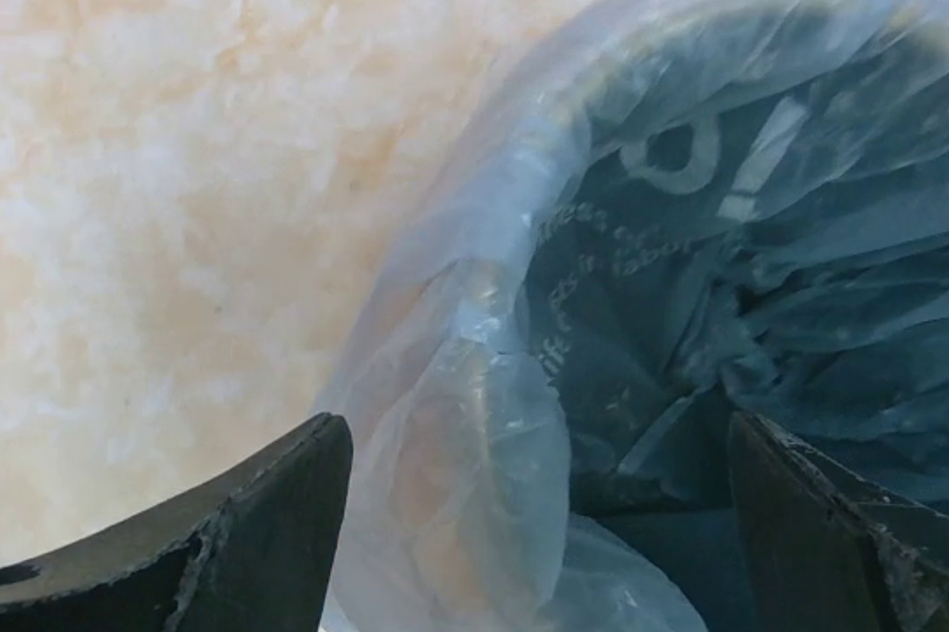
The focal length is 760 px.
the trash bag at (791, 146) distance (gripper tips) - 158 millimeters
